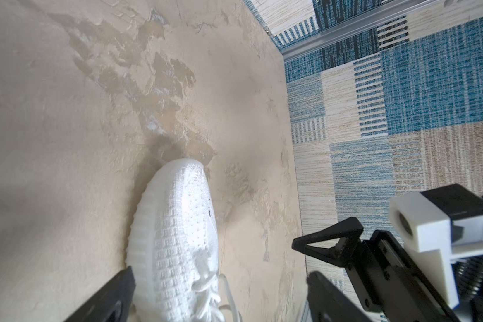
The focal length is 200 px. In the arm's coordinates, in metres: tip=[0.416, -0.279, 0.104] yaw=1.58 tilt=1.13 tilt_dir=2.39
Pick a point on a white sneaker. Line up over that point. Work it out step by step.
White sneaker: at (171, 259)
Spot straight below the gripper: (133, 267)
Error right in the picture ≈ 0.016 m
Error up in the picture ≈ 0.004 m
Picture right, in the arm's axes = (cos(yaw), sin(yaw)) = (cos(1.58), sin(1.58)) = (-0.009, 1.000)
Picture up, in the arm's axes = (-sin(yaw), cos(yaw)) = (-1.000, -0.009)
Move = error right · picture right + error up · picture up = 0.016 · (-0.009, 1.000) + 0.004 · (-1.000, -0.009) = (-0.004, 0.016) m
Goal = tip + move = (0.416, -0.279) + (-0.004, 0.016) = (0.412, -0.263) m
Distance to move = √((-0.004)² + 0.016²) = 0.016 m
Lined up before moving (within 0.02 m)? 0.016 < 0.02, so yes
